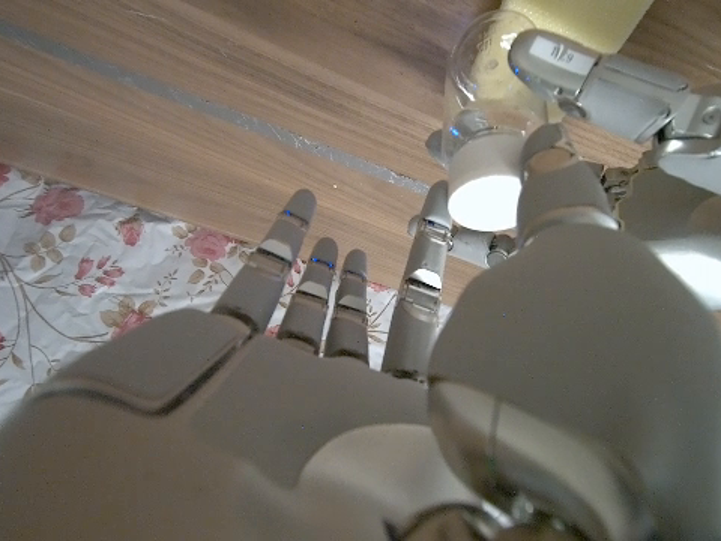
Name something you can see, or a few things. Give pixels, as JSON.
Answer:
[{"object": "white cap", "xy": [485, 193]}, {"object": "clear medicine bottle", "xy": [485, 68]}]

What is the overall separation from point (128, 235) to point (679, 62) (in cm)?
64.5

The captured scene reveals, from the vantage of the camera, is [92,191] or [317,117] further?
[92,191]

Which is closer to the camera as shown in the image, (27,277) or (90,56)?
(90,56)

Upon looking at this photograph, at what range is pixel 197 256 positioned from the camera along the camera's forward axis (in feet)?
1.805

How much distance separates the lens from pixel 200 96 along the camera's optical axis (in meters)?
0.319

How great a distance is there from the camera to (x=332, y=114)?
30.4cm

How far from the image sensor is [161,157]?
1.338ft

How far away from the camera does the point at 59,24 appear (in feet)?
0.940

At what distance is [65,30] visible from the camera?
0.290m

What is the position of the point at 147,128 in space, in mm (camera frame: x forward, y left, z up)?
(371, 221, 137)

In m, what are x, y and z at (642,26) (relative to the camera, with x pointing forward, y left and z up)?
(0.196, -0.171, 0.137)

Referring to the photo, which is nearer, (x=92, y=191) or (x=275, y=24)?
(x=275, y=24)

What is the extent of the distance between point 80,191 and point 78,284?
0.129 metres

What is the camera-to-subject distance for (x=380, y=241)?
0.473 meters

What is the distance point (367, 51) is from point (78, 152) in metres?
0.393

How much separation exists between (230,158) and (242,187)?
4.8cm

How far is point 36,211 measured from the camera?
50.3cm
